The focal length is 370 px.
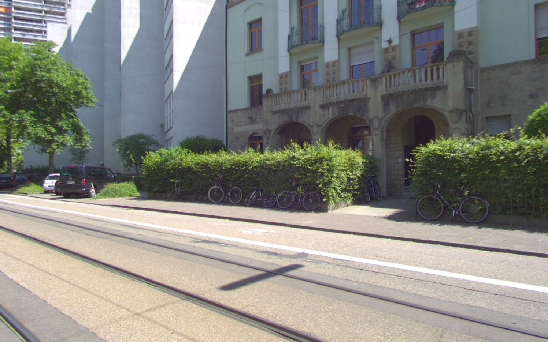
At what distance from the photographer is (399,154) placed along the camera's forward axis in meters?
16.4

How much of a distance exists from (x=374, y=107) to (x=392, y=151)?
92.8 inches

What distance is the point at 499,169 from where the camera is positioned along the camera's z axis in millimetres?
9240

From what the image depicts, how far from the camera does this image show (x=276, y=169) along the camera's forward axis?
1382cm

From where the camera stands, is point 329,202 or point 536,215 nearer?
point 536,215

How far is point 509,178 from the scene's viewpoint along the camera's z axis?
29.9ft

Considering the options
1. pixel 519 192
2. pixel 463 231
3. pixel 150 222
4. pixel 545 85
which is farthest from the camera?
pixel 545 85

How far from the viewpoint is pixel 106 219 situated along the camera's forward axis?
37.7 ft

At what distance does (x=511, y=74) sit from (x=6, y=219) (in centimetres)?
1850

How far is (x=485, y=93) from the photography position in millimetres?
14707

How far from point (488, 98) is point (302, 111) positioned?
7.81 metres

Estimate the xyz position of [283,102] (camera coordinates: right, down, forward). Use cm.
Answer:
(48, -341, 1876)

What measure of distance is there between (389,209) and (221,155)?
298 inches

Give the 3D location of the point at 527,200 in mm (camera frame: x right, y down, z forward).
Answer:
(6099, 685, 9027)

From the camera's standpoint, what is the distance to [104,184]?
22.3m

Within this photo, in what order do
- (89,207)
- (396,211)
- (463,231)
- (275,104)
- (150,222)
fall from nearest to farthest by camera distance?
(463,231), (150,222), (396,211), (89,207), (275,104)

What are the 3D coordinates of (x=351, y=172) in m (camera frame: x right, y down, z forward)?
(2.77, 0.04, 13.23)

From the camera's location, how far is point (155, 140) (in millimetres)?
32208

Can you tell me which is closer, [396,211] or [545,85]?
[396,211]

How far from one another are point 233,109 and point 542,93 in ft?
53.8

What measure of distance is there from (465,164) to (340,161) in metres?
4.15

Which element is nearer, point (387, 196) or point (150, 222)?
point (150, 222)

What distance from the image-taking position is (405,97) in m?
14.6
